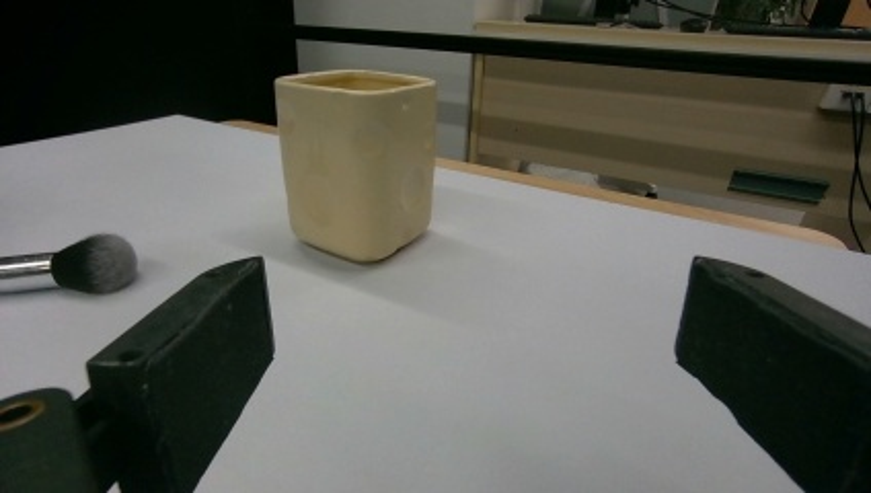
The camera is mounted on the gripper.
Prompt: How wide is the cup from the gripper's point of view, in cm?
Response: approximately 9.7 centimetres

